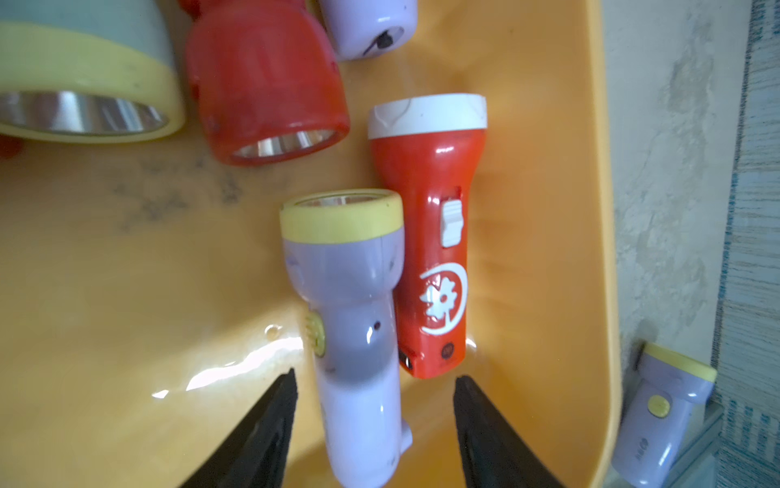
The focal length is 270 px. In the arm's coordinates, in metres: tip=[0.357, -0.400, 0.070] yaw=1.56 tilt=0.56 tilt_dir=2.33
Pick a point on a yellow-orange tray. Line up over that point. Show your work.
Yellow-orange tray: pixel (549, 211)
Going straight down, the gripper lands at: (367, 374)
Error right in the image ≈ 0.068 m
Error up in the image ≈ 0.059 m
Image right, in the arm's axes = (cos(yaw), sin(yaw)) = (cos(1.56), sin(1.56)) = (0.011, 1.000)
Image up, in the arm's axes = (-sin(yaw), cos(yaw)) = (-1.000, 0.011)
Move = error right · image right + error up · image up = 0.068 · (0.011, 1.000) + 0.059 · (-1.000, 0.011) = (-0.058, 0.069) m
New position = tip + move = (0.357, -0.400) + (-0.058, 0.069) = (0.299, -0.331) m
Length of the move = √((-0.058)² + 0.069²) = 0.090 m
Already lined up (within 0.02 m)? 0.090 ≥ 0.02, so no
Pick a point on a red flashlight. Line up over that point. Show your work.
Red flashlight: pixel (434, 262)
Going straight down, the gripper lands at: (367, 374)
Error right in the image ≈ 0.031 m
Error up in the image ≈ 0.039 m
Image right, in the arm's axes = (cos(yaw), sin(yaw)) = (cos(1.56), sin(1.56)) = (0.011, 1.000)
Image up, in the arm's axes = (-sin(yaw), cos(yaw)) = (-1.000, 0.011)
Move = error right · image right + error up · image up = 0.031 · (0.011, 1.000) + 0.039 · (-1.000, 0.011) = (-0.039, 0.031) m
New position = tip + move = (0.357, -0.400) + (-0.039, 0.031) = (0.318, -0.369) m
Length of the move = √((-0.039)² + 0.031²) = 0.050 m
Already lined up (within 0.02 m)? 0.050 ≥ 0.02, so no
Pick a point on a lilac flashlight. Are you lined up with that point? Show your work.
Lilac flashlight: pixel (349, 320)
Going straight down, the gripper lands at: (367, 374)
Error right in the image ≈ -0.007 m
Error up in the image ≈ 0.023 m
Image right, in the arm's axes = (cos(yaw), sin(yaw)) = (cos(1.56), sin(1.56)) = (0.011, 1.000)
Image up, in the arm's axes = (-sin(yaw), cos(yaw)) = (-1.000, 0.011)
Move = error right · image right + error up · image up = -0.007 · (0.011, 1.000) + 0.023 · (-1.000, 0.011) = (-0.023, -0.007) m
New position = tip + move = (0.357, -0.400) + (-0.023, -0.007) = (0.334, -0.407) m
Length of the move = √((-0.023)² + (-0.007)²) = 0.024 m
Lined up (within 0.02 m)? 0.024 ≥ 0.02, so no
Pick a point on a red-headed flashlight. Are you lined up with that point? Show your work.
Red-headed flashlight: pixel (261, 83)
Going straight down, the gripper lands at: (367, 374)
Error right in the image ≈ -0.034 m
Error up in the image ≈ 0.091 m
Image right, in the arm's axes = (cos(yaw), sin(yaw)) = (cos(1.56), sin(1.56)) = (0.011, 1.000)
Image up, in the arm's axes = (-sin(yaw), cos(yaw)) = (-1.000, 0.011)
Move = error right · image right + error up · image up = -0.034 · (0.011, 1.000) + 0.091 · (-1.000, 0.011) = (-0.091, -0.033) m
New position = tip + move = (0.357, -0.400) + (-0.091, -0.033) = (0.266, -0.433) m
Length of the move = √((-0.091)² + (-0.033)²) = 0.097 m
Lined up (within 0.02 m)? 0.097 ≥ 0.02, so no
